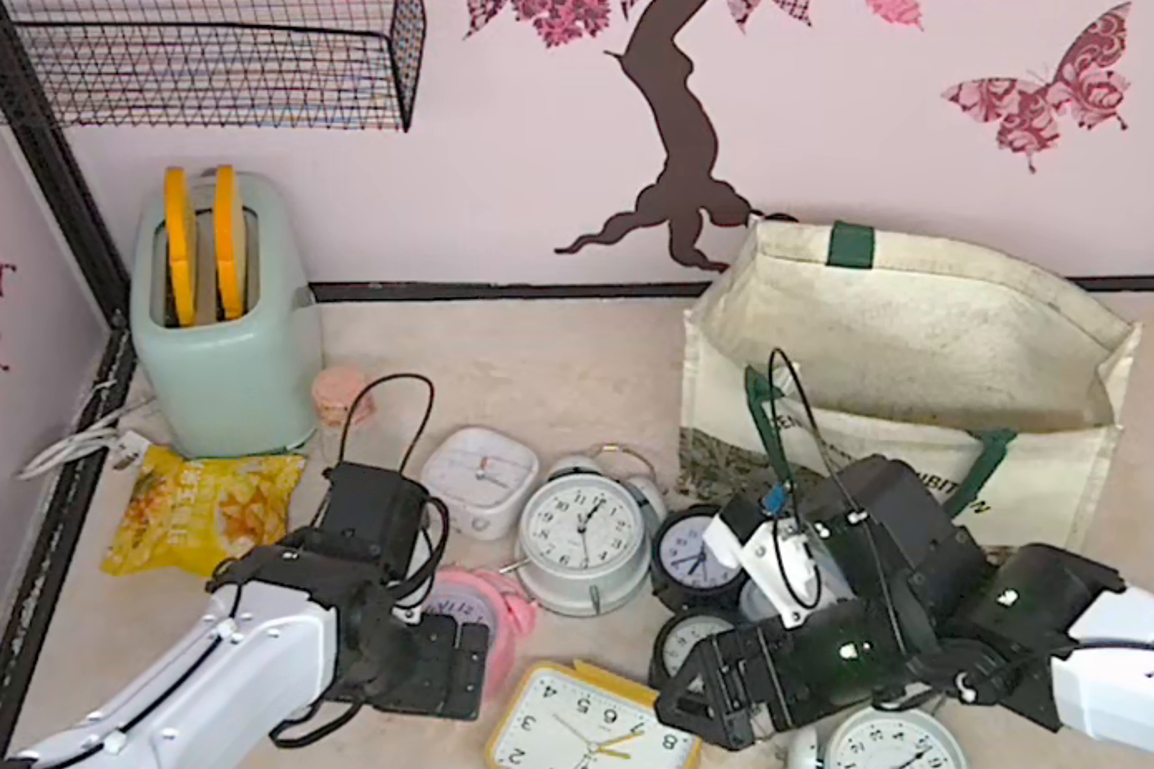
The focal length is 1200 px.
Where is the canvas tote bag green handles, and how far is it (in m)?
(822, 351), 1.040 m
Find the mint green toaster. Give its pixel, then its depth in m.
(249, 389), 1.019 m
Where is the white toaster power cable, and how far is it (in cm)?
(87, 437), 107.7 cm
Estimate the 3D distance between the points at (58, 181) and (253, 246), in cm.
21.8
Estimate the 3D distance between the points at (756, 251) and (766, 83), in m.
0.229
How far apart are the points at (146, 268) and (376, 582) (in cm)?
49.5
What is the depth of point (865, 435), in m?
0.857
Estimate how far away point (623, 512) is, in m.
1.010
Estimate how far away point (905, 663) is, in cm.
62.6
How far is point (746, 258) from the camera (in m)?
0.962
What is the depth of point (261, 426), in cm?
107.1
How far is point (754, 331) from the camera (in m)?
1.056
